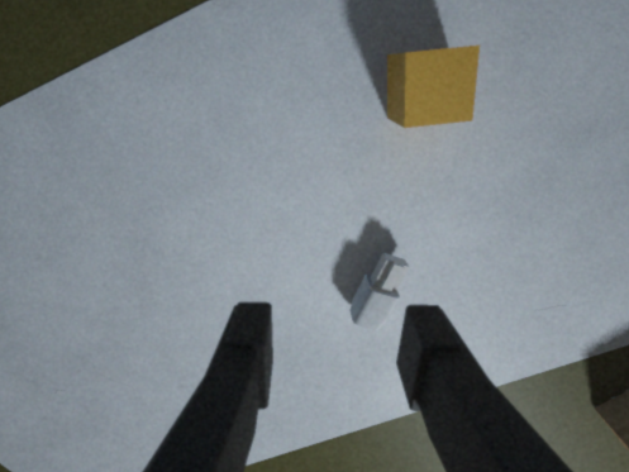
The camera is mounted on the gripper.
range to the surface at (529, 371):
21.2 cm
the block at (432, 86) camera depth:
11.3 cm
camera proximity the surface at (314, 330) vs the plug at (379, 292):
the plug at (379, 292)
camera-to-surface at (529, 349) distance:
20.4 cm
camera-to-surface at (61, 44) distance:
12.0 cm
